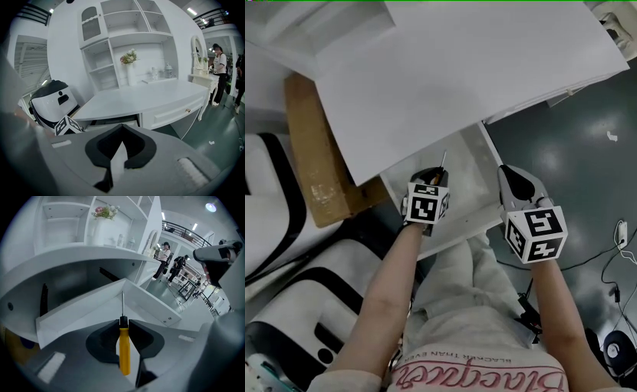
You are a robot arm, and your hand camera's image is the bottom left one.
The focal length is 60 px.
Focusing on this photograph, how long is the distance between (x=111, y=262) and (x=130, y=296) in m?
0.204

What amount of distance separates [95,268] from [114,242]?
0.518 meters

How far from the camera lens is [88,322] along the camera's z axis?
0.504ft

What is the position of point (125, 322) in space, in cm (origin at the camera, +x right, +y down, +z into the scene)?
(0.3, 5.4, 9.9)

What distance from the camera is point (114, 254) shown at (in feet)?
0.244

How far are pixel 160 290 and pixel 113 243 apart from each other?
2018mm

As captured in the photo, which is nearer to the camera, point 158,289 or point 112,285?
point 112,285

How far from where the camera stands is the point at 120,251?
0.079 metres

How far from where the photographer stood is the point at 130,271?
9.81 inches

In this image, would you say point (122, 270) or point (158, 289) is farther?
point (158, 289)

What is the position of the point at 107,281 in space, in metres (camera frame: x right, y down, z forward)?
(-0.098, -0.073, 0.356)

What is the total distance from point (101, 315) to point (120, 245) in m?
0.708

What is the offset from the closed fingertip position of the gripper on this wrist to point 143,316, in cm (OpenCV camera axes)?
(7.6, 4.4, 11.0)

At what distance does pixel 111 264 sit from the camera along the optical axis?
29.1 centimetres

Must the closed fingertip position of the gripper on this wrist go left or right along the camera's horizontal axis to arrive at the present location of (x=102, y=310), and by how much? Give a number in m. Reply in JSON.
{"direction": "left", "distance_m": 0.082}

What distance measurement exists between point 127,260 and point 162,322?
1.050ft

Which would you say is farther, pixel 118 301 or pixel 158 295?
pixel 158 295

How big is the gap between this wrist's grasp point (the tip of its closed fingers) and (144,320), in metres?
0.136

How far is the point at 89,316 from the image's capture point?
16.8cm

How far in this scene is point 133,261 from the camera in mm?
221

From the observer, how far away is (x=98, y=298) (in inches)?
6.98

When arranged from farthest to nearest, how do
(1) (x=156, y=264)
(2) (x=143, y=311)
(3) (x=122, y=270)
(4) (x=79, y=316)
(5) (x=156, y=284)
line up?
(5) (x=156, y=284) > (1) (x=156, y=264) > (3) (x=122, y=270) > (2) (x=143, y=311) > (4) (x=79, y=316)

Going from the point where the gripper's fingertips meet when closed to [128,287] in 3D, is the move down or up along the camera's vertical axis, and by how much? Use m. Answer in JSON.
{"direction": "up", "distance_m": 0.081}

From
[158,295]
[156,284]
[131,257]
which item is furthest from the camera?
[156,284]

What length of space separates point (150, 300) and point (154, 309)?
0.046 meters

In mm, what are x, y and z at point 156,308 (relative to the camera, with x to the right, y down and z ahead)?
(133, 61, 213)

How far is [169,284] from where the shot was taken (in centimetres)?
252.2
